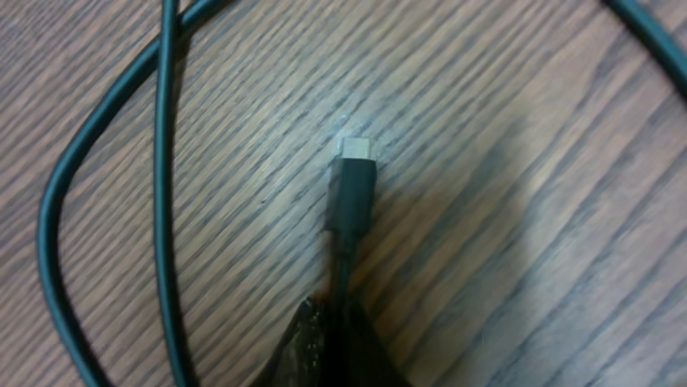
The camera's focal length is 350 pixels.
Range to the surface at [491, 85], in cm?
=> 9.8 cm
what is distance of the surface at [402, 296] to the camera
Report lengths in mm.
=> 97 mm
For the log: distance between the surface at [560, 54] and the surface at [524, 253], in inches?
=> 2.2 in
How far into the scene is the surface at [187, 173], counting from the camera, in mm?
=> 107 mm
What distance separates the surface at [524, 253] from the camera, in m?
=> 0.094 m
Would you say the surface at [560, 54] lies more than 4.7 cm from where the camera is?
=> yes
